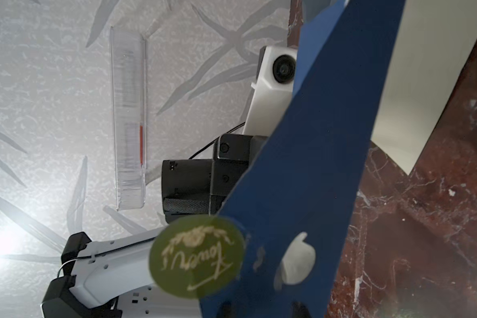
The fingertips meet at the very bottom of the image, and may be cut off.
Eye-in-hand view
**Does the round green sticker appear on the right-hand side relative to the gripper?**
nope

**For this image, determine the depth of the round green sticker.**
around 8.2 centimeters

